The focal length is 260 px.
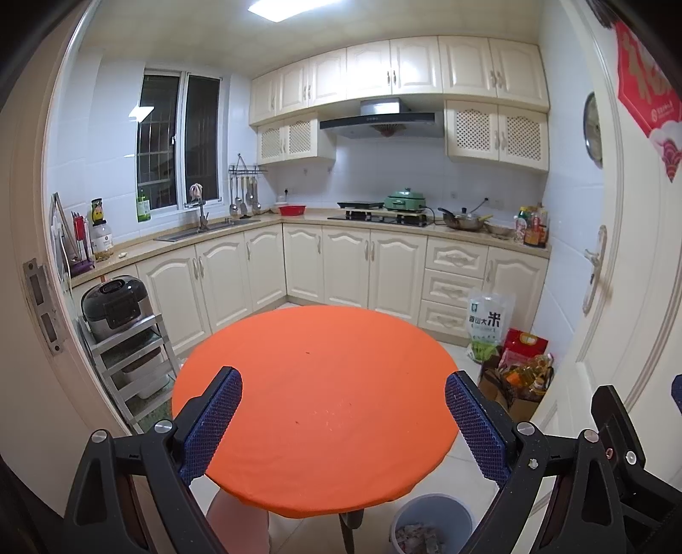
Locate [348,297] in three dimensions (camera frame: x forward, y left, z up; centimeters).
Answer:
(218.9, -6.3, 1.3)

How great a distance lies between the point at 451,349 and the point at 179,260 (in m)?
1.806

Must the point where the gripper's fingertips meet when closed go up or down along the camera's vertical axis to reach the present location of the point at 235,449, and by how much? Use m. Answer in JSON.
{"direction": "down", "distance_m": 0.148}

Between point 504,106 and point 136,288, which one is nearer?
point 136,288

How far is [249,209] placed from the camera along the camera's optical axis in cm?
242.8

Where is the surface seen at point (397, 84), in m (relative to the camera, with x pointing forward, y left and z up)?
(1.467, -0.418, 1.586)

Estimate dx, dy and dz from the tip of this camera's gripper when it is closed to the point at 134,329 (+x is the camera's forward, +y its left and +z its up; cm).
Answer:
(67.9, 81.0, -8.4)

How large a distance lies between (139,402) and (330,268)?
1689 mm

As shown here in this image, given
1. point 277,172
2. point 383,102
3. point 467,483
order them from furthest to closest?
point 277,172
point 383,102
point 467,483

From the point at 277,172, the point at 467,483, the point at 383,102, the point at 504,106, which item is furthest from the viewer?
the point at 277,172

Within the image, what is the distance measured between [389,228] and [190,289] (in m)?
1.414

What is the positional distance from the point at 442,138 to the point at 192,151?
2129 mm

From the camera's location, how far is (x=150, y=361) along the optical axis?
2.925ft

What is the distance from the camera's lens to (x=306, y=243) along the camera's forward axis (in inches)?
86.19

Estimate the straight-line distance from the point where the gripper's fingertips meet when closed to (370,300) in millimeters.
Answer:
1988

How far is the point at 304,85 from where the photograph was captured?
1.788 metres

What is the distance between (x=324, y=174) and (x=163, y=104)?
1769mm

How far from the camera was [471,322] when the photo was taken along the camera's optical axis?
1.517 meters

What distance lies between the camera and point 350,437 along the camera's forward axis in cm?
29.4

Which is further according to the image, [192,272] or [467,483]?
[192,272]

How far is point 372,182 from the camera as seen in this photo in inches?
88.63

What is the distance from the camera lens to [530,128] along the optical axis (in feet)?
3.979

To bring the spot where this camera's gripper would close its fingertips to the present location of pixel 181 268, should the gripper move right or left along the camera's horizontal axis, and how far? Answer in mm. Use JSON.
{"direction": "left", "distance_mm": 1000}

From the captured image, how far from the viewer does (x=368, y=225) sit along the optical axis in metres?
1.864

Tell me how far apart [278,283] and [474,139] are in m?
1.996

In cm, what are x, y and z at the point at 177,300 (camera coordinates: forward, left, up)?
(146.7, 103.7, -0.9)

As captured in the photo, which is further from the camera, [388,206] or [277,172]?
[277,172]
